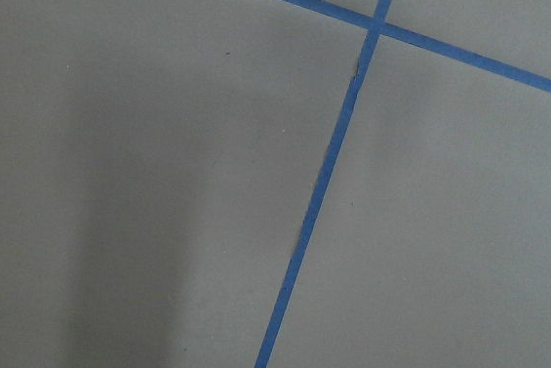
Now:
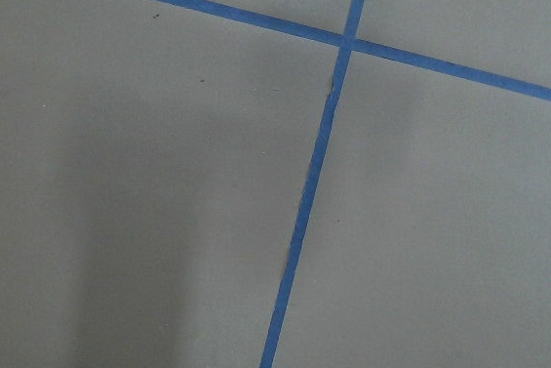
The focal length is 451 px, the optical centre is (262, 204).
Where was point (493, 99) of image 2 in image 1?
[517, 94]
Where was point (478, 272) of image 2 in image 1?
[485, 265]
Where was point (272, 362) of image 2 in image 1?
[276, 337]
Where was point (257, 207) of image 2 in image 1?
[273, 184]
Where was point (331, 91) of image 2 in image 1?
[355, 73]
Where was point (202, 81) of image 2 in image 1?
[227, 53]
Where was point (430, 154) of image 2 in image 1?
[449, 145]
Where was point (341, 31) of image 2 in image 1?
[371, 14]
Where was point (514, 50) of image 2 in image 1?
[542, 46]
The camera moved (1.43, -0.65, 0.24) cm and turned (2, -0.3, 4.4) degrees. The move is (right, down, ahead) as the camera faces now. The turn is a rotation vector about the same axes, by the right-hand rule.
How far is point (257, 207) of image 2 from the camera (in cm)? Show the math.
In image 1: (273, 184)
Lens distortion: small
Corrected for the turn = (273, 184) rotated by (-2, 0.3, -4.4) degrees = (274, 199)
Disparity in x = 274 − 257 = 17 px
Pixels from centre = 274 − 262 = 12 px
Depth = (focal length × move right − pixels from centre × move ahead) / disparity = (451 × 1.43 − 12 × 0.24) / 17 = (644.93 − 2.88) / 17 = 642.05 / 17 = 37.8 cm
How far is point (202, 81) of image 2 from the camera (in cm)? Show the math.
In image 1: (227, 53)
Lens distortion: small
Corrected for the turn = (227, 53) rotated by (-2, 0.3, -4.4) degrees = (219, 73)
Disparity in x = 219 − 202 = 17 px
Pixels from centre = 219 − 262 = -43 px
Depth = (focal length × move right − pixels from centre × move ahead) / disparity = (451 × 1.43 − (-43) × 0.24) / 17 = (644.93 − (-10.32)) / 17 = 655.25 / 17 = 38.5 cm
